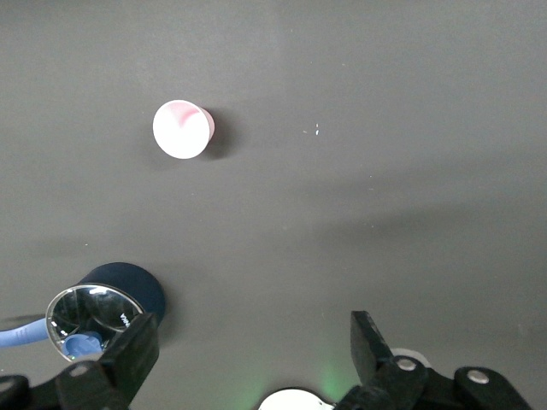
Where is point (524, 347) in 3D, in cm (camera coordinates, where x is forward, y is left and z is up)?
(62.8, -47.4, -26.5)

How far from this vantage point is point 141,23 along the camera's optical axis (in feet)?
1.56

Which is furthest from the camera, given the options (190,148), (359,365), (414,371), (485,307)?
(485,307)

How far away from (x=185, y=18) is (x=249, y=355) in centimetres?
60.1

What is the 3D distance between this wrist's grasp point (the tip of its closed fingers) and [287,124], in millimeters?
401

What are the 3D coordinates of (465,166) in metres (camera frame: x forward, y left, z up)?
(0.525, -0.302, 0.068)

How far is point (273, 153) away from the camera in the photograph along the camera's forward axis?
1.737ft

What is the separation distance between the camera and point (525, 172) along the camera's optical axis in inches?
20.67

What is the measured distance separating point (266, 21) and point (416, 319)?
56.9cm

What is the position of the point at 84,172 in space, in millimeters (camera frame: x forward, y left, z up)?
(549, 320, 60)

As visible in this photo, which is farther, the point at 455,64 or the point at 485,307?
the point at 485,307

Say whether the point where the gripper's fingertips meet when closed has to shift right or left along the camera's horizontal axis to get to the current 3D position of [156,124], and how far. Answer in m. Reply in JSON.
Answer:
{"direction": "left", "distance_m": 0.152}

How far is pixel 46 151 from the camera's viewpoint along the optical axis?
21.22 inches

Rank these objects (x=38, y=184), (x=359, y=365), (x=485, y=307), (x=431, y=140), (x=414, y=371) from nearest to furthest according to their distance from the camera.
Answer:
(x=414, y=371), (x=359, y=365), (x=431, y=140), (x=38, y=184), (x=485, y=307)

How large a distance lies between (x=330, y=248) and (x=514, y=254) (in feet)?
1.05

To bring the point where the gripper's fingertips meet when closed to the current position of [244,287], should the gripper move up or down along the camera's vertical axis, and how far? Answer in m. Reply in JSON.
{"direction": "down", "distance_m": 0.082}

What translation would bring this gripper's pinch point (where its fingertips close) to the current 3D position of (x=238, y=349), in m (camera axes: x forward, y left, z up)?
(0.488, 0.065, -0.217)

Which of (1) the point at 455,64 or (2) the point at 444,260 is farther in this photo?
(2) the point at 444,260

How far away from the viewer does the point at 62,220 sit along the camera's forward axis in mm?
577

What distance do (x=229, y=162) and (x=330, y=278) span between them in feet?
0.89

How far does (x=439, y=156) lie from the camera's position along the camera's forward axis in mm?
522

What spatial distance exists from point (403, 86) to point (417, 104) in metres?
0.04

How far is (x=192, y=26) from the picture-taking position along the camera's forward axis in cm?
47.5

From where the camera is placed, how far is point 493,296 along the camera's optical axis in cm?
59.7

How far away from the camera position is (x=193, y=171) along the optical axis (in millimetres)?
543

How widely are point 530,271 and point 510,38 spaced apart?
387 millimetres
